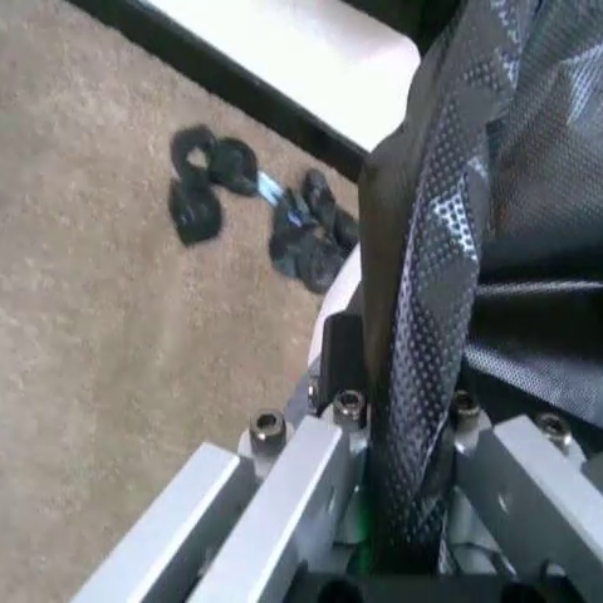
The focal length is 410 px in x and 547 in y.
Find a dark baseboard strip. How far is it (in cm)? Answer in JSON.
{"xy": [251, 91], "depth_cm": 52.1}
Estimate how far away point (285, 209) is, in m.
0.554
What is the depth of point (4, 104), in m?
0.388
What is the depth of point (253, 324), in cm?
49.4
